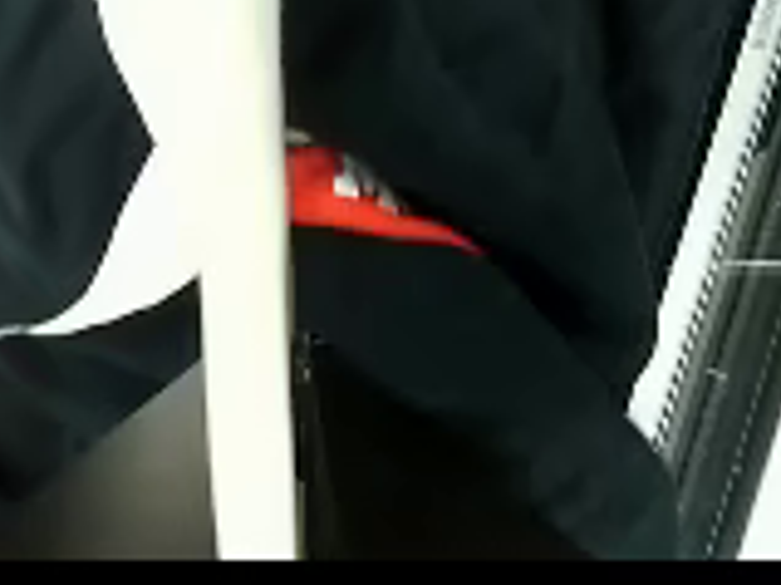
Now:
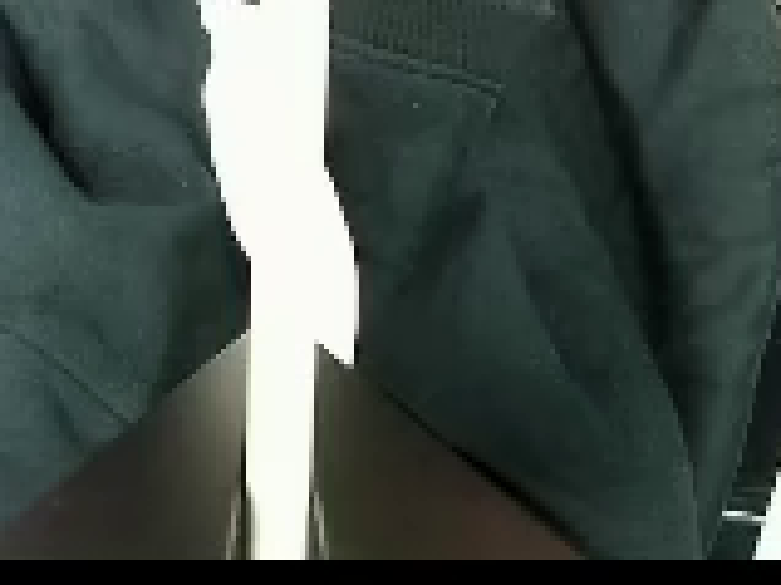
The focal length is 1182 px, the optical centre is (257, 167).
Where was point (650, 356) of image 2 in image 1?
[586, 39]
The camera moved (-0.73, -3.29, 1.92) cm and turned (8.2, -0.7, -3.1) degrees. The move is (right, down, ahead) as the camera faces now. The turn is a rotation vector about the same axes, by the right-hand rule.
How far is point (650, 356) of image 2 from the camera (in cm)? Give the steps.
In image 1: (586, 39)
Lens distortion: small
With the camera's turn undone = (586, 39) rotated by (-8.2, 0.7, 3.1) degrees = (602, 227)
Disparity in y = 227 - 356 = -129 px
Pixels from centre = 227 - 167 = 60 px
Depth = (focal length × move down - pixels from centre × move ahead) / disparity = (1182 × (-3.29) - 60 × 1.92) / (-129) = (-3888.78 - 115.2) / (-129) = -4003.98 / (-129) = 31.0 cm
